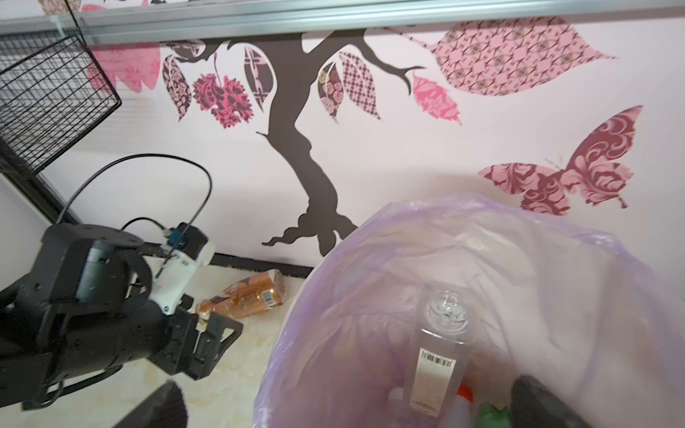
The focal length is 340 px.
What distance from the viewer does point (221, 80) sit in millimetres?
443

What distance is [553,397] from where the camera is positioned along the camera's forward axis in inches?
3.18

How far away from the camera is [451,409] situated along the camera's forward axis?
0.404 meters

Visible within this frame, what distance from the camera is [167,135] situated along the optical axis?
532 mm

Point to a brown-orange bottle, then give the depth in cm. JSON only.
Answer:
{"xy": [251, 296], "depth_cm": 54.3}

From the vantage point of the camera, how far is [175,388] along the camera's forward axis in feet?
0.307

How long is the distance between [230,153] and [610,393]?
1.700ft

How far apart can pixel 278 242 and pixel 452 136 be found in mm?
372

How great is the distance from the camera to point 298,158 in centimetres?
50.7

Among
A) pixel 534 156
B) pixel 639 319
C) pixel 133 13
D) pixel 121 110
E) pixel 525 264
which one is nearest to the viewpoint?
pixel 639 319

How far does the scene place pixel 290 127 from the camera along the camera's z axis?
472 mm

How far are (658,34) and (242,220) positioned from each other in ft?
1.984

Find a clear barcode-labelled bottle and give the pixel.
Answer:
(440, 361)

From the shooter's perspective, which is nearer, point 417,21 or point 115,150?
point 417,21

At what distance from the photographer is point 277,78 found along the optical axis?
42.4cm

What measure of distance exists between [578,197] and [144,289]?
54.2 cm

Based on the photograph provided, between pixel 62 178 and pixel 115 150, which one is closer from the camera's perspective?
pixel 115 150

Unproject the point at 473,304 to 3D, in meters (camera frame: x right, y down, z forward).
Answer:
(0.136, 0.087, 0.350)

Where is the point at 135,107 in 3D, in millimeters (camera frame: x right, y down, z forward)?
(-313, -152, 509)
